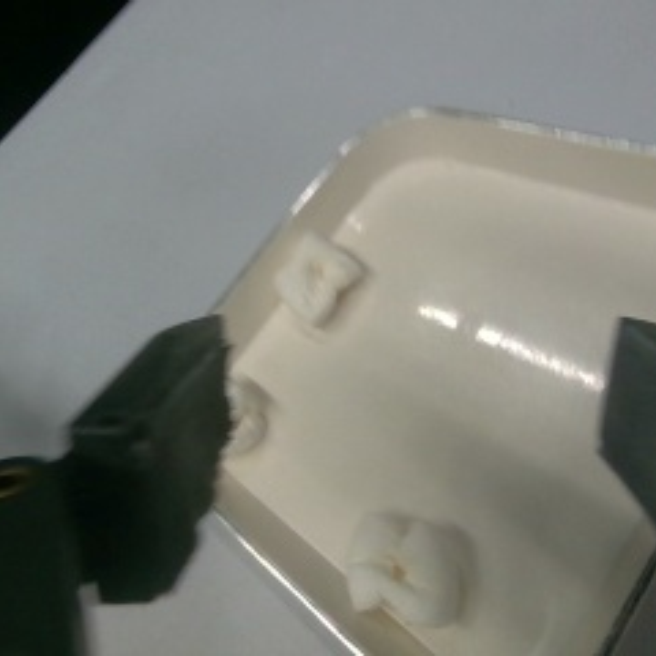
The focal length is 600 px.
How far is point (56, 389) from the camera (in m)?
0.250
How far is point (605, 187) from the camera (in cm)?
17.9
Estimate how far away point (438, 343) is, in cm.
18.2
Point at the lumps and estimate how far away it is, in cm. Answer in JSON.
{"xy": [408, 567], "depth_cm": 13.8}
